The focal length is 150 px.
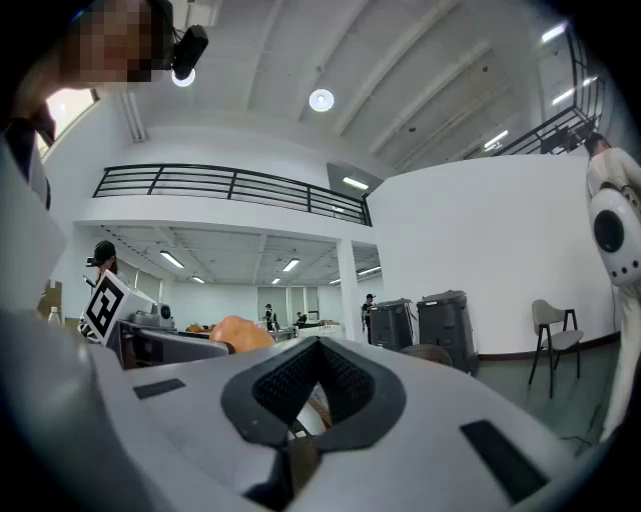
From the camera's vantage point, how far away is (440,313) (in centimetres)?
135.5

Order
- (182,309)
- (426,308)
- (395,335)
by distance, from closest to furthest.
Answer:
(426,308)
(395,335)
(182,309)

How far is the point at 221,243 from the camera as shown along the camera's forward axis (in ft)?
9.418

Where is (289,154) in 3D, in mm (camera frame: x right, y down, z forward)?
(-759, -2631, 3174)

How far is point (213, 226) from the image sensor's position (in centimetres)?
195.5

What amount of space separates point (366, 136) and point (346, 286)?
5074 millimetres

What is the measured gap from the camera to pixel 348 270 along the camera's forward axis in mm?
2712

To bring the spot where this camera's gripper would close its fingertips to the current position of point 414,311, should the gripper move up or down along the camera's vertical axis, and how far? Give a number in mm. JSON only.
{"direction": "down", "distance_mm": 705}

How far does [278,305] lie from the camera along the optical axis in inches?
253.40

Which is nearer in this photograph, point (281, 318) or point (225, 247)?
point (225, 247)

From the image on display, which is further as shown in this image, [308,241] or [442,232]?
[308,241]

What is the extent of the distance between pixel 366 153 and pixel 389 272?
13.986ft

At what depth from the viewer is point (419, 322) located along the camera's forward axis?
159.7 centimetres

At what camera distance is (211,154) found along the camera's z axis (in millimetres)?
2257

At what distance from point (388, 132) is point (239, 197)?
4.969 meters

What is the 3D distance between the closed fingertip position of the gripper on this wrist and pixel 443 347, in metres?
1.939

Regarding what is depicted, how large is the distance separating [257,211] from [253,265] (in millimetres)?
2520

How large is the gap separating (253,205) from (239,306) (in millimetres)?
4991

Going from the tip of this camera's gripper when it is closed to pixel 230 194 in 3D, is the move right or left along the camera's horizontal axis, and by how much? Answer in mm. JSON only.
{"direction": "left", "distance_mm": 1535}

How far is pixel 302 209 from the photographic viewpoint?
289.3cm

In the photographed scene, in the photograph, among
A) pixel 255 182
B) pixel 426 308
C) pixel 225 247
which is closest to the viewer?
pixel 426 308

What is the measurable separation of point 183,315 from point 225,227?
5.286 m

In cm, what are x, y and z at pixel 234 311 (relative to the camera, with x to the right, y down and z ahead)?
(-353.7, 200.2, 556.0)

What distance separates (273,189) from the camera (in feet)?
8.809

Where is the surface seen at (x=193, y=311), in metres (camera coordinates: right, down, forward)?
(-4.999, 1.917, 4.756)

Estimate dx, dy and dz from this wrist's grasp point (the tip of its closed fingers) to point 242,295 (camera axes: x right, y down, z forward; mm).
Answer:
(-3277, 1324, 5757)

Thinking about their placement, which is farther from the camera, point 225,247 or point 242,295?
point 242,295
